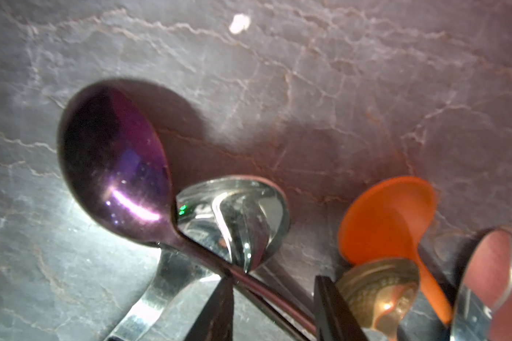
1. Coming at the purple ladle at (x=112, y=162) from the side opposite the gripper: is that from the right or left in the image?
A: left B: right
A
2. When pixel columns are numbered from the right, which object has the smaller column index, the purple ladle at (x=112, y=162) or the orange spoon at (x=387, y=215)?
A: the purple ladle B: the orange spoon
B
